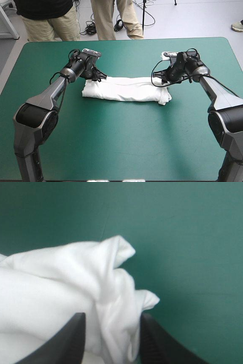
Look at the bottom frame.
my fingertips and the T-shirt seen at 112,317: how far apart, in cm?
0.7
